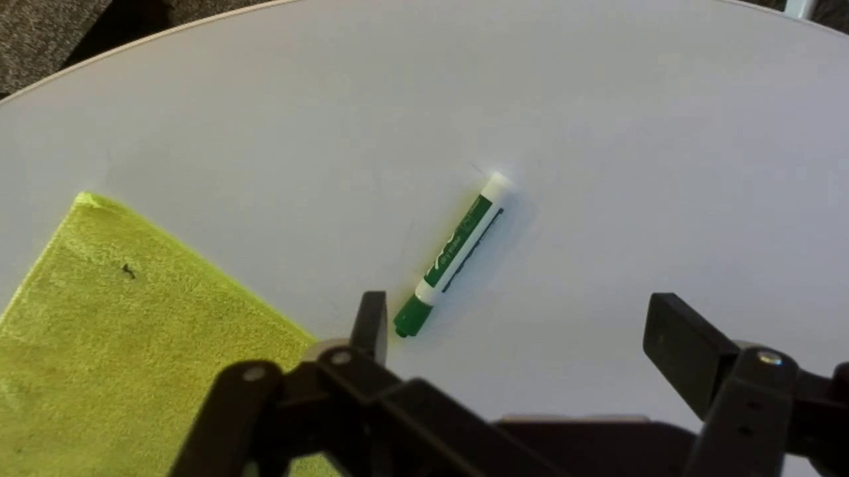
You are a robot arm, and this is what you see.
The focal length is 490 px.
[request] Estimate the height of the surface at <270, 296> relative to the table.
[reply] Relative to the table, the height of the surface at <270, 296> is 0.0 cm.
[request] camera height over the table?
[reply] The lens's height over the table is 29.8 cm.
